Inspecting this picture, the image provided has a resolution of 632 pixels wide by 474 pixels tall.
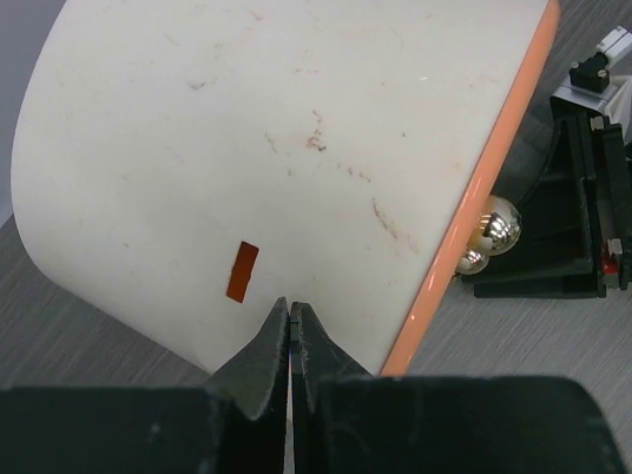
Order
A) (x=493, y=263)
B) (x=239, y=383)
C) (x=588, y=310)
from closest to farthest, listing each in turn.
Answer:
(x=239, y=383)
(x=493, y=263)
(x=588, y=310)

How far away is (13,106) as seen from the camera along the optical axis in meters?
0.380

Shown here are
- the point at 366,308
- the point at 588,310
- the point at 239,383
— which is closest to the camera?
the point at 239,383

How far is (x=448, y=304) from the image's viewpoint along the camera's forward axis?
14.79 inches

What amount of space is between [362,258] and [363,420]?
0.366ft

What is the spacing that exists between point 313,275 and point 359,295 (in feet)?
0.052

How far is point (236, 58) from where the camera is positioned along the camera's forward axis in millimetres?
152

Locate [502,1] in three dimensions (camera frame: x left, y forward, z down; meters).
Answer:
(-0.061, 0.155, -0.077)

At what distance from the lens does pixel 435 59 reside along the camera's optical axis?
0.148 meters

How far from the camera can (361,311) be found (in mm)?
145

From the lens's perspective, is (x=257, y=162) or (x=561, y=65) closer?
(x=257, y=162)

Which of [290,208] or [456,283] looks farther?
[456,283]

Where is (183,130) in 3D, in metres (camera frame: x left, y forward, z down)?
(0.044, 0.152, -0.035)

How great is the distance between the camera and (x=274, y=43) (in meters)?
0.153

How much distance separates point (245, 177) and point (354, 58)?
0.169 ft

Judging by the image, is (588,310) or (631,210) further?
(588,310)

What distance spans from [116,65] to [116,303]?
89mm

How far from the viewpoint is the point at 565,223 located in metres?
0.287

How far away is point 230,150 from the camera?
0.493ft

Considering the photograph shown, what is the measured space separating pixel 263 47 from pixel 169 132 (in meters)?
0.042

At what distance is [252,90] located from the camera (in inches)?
5.90

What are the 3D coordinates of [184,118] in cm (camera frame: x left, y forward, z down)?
(4.3, 15.2, -3.9)

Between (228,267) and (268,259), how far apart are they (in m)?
0.015
